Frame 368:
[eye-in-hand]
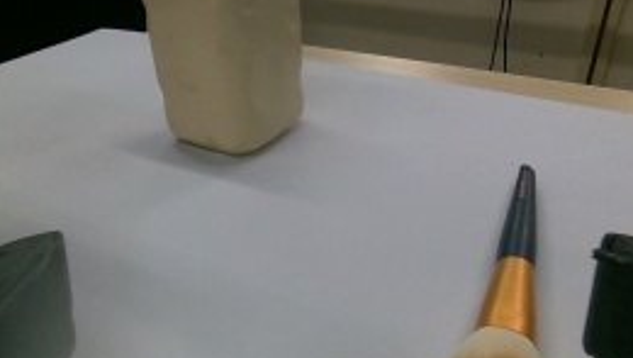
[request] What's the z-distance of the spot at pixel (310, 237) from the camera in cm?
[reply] 27.8
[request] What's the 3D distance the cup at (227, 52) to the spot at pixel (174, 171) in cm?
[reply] 8.6
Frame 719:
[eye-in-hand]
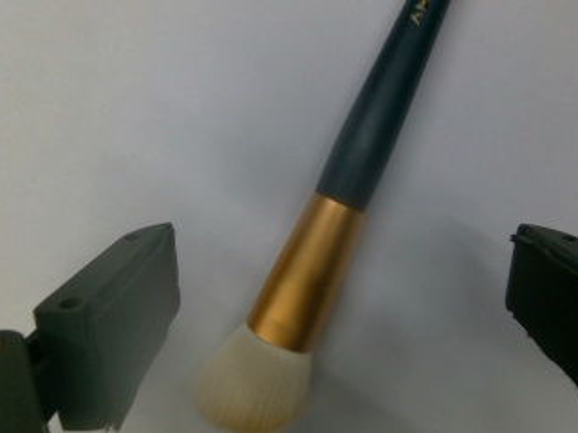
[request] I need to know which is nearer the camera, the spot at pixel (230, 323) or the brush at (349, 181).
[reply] brush at (349, 181)
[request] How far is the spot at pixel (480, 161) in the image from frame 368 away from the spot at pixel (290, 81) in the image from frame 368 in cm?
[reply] 13.5
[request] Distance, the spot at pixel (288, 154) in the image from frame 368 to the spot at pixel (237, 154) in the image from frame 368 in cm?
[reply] 3.5
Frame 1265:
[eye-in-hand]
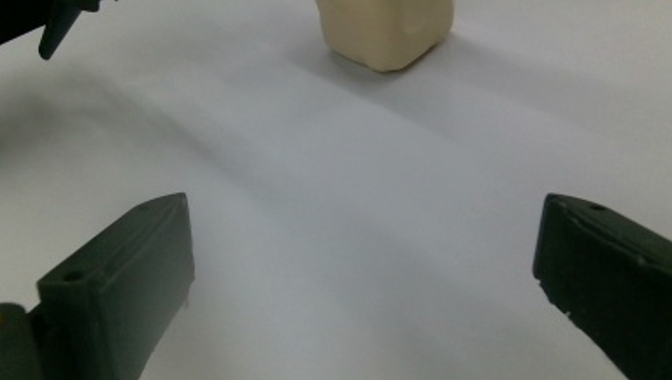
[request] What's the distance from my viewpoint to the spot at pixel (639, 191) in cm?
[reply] 19.1
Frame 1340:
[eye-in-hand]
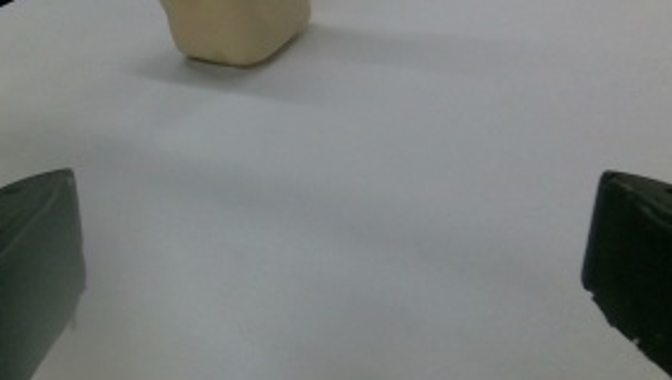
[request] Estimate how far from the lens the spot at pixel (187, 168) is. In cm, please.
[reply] 26.2
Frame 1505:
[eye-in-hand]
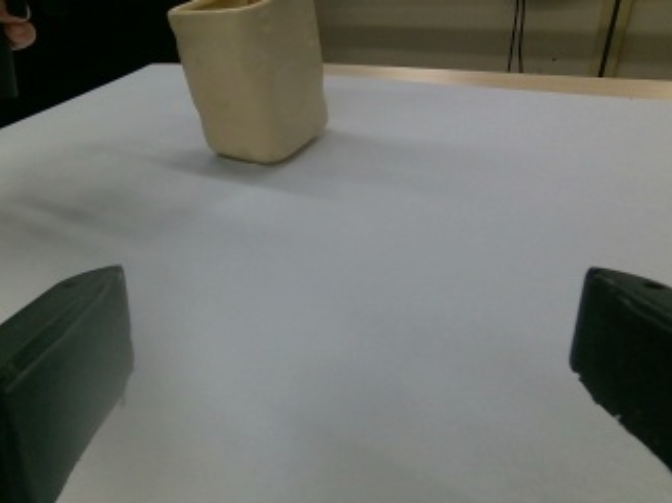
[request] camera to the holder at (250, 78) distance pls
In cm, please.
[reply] 29.3
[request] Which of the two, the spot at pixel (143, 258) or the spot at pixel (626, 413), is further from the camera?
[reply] spot at pixel (143, 258)
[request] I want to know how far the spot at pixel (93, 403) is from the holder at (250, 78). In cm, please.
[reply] 26.1
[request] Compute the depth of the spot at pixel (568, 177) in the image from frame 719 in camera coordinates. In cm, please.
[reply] 11.5
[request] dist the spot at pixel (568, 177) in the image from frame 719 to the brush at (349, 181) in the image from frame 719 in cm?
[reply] 6.8
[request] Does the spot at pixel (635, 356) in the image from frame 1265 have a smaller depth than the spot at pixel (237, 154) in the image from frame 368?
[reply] Yep
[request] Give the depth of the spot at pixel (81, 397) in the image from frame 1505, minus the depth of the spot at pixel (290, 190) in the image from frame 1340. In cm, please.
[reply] -17.3
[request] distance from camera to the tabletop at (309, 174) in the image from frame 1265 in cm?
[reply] 23.2
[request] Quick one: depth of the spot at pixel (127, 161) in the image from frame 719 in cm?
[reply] 14.0
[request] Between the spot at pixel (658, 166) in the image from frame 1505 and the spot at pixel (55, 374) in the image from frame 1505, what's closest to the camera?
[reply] spot at pixel (55, 374) in the image from frame 1505
